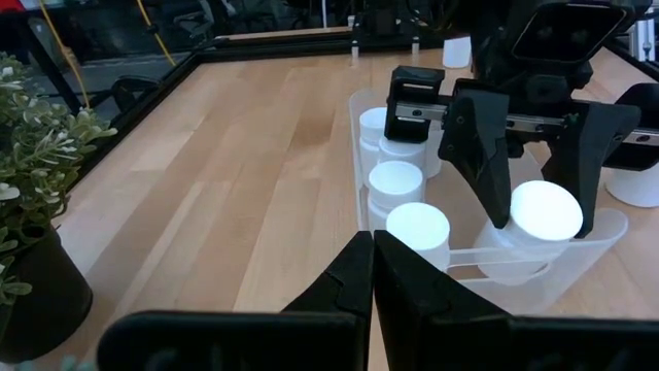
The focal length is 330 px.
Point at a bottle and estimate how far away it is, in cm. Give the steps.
Location: (417, 222)
Opposite edges: (396, 207), (449, 247)
Size in the image = √((449 - 396)² + (247 - 207)²) = 66 px
Physical size ≈ 3.8 cm
Distance from the camera = focal length × physical size / size in the image = 330 × 3.8 / 66 = 19.0 cm
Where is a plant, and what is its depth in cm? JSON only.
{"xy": [46, 135], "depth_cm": 16.8}
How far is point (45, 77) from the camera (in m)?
2.61
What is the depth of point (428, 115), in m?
0.23
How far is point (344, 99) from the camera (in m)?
0.48
